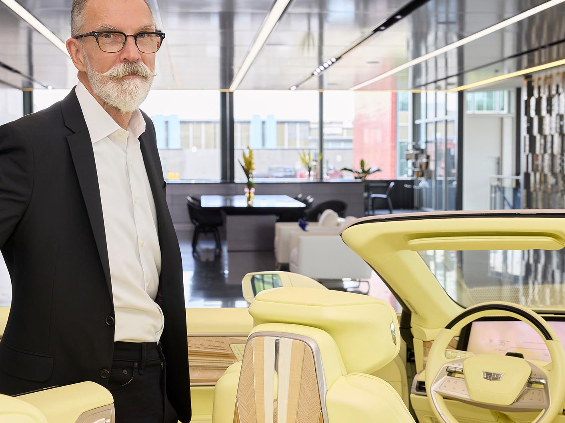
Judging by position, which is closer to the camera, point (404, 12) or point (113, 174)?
point (113, 174)

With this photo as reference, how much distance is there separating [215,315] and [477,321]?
91 centimetres

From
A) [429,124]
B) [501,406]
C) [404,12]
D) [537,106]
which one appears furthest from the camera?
[429,124]

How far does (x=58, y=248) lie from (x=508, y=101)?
18.8 metres

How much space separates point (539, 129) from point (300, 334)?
52.2ft

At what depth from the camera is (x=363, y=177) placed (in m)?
18.4

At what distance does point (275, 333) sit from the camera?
145 cm

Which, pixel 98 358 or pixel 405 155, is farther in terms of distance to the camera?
pixel 405 155

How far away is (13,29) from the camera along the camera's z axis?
34.0 ft

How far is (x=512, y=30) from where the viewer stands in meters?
10.4

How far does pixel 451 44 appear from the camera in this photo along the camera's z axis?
38.5 ft

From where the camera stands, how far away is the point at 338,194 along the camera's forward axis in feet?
58.4

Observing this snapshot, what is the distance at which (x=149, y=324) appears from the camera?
174 cm

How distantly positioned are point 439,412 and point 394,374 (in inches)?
15.0

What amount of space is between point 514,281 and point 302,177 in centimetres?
1222

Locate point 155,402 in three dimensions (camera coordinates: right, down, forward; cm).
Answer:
(-29, 43, 172)

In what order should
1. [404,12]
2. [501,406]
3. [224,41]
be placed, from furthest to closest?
[224,41] → [404,12] → [501,406]

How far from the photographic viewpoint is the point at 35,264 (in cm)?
161

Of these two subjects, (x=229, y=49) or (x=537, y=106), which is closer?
(x=229, y=49)

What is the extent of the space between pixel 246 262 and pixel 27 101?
10911 mm

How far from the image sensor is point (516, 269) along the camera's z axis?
9882 mm

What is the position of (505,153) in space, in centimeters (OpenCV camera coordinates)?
(573, -149, 1967)

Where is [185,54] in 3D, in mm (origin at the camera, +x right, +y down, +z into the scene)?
(-1586, -2591, 12817)
